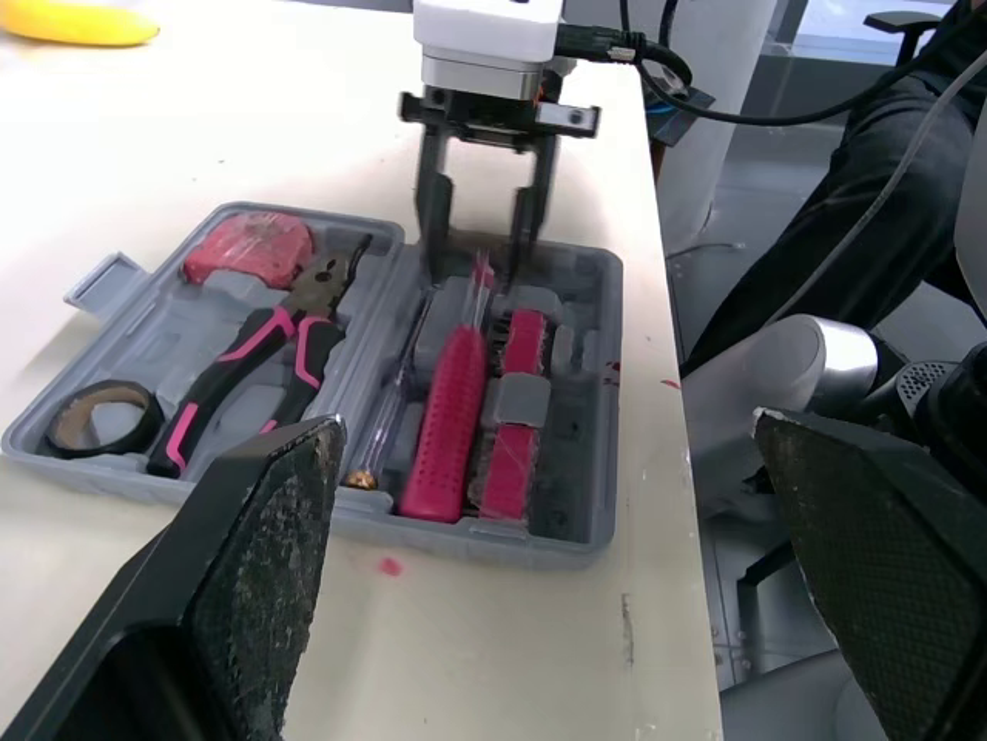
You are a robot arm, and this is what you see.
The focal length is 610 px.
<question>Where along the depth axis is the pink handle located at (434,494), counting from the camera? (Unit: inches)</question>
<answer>8.8 in</answer>
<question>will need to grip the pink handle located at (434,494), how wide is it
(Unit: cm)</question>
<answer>2.1 cm</answer>
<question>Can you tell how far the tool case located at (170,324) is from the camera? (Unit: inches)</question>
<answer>11.1 in</answer>
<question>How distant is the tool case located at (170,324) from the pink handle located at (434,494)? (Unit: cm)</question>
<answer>15.9 cm</answer>
